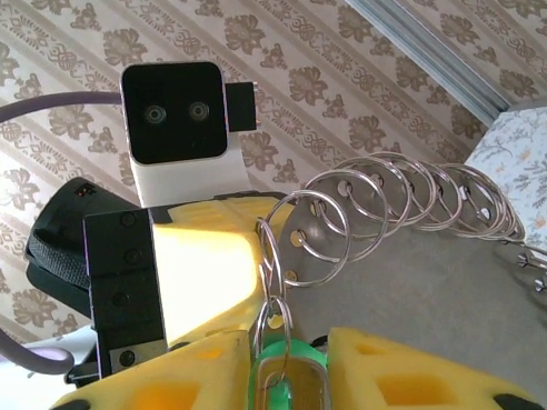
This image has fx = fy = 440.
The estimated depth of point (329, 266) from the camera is 118mm.
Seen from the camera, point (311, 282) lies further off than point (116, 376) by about 39mm.
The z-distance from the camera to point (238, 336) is 87mm.
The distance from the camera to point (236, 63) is 717mm.
